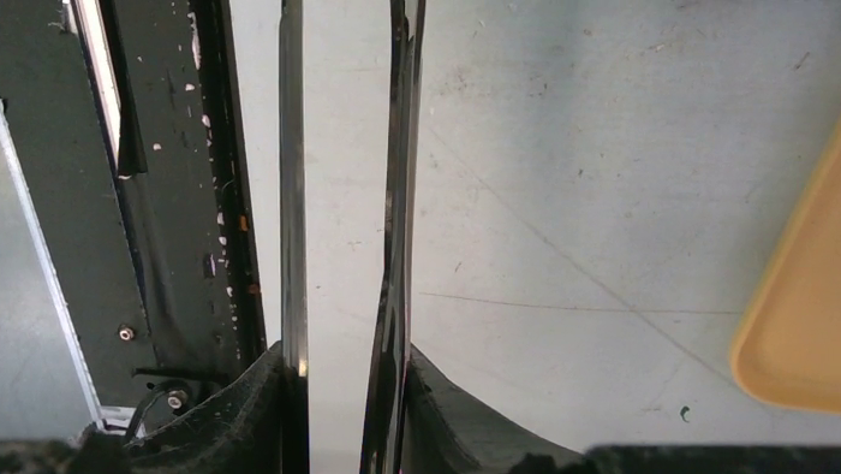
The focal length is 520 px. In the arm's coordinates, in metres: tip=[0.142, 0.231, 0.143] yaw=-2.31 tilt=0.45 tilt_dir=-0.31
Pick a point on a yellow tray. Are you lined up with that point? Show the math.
Yellow tray: at (791, 343)
Going straight down, the gripper lands at: (397, 202)
Gap right in the picture ≈ 0.204 m
Gap up in the picture ≈ -0.065 m
Picture right, in the arm's axes = (cos(yaw), sin(yaw)) = (cos(-2.31), sin(-2.31)) = (-0.674, -0.739)
Picture up, in the arm's axes = (-sin(yaw), cos(yaw)) = (0.739, -0.674)
Move = gap right × picture right + gap up × picture up = 0.204 × (-0.674, -0.739) + (-0.065) × (0.739, -0.674) = (-0.186, -0.107) m
Target = tip + move = (0.142, 0.231) + (-0.186, -0.107) = (-0.044, 0.124) m
Distance to move = √((-0.186)² + (-0.107)²) = 0.215 m
Lined up (within 0.02 m)? 0.215 ≥ 0.02, so no
